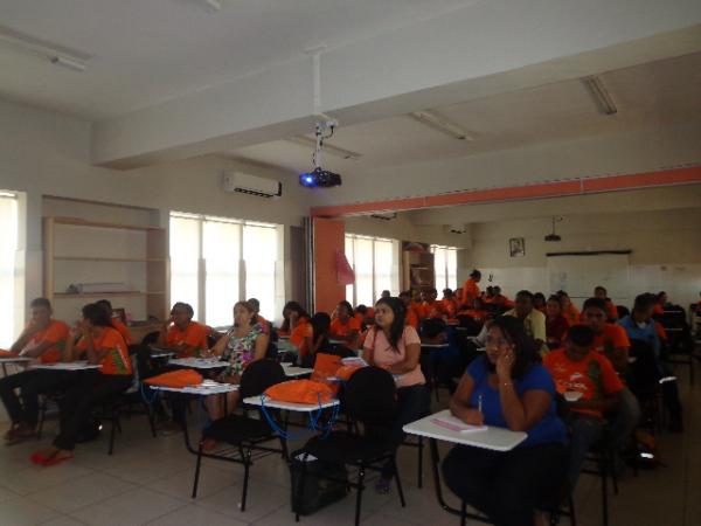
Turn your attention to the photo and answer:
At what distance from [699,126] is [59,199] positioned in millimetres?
7387

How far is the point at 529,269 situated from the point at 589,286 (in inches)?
65.9

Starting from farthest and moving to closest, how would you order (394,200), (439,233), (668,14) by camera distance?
(439,233) → (394,200) → (668,14)

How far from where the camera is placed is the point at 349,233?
10586 mm

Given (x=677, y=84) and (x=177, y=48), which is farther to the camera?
(x=677, y=84)

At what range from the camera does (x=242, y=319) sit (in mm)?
4379

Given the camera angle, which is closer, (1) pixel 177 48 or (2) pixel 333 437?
(2) pixel 333 437

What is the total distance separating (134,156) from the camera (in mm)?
5570

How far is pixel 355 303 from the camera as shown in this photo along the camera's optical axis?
36.3 ft

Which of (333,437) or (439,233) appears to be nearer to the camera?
(333,437)

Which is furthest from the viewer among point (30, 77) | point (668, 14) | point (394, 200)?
point (394, 200)

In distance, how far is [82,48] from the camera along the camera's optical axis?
414cm

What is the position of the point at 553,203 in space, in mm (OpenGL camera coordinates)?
(4126, 1201, -10641)

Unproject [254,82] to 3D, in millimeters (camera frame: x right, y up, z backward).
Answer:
(-844, 1581, -4578)

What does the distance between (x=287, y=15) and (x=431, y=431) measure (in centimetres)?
289

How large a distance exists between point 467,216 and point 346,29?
8.43 meters

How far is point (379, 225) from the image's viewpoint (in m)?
11.5

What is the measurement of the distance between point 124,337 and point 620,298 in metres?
11.9

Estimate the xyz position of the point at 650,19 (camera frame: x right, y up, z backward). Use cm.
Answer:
(167, 135, -291)

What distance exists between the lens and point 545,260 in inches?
564

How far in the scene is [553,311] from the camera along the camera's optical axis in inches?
244

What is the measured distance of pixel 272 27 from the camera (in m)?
3.79

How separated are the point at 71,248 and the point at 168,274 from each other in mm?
1123
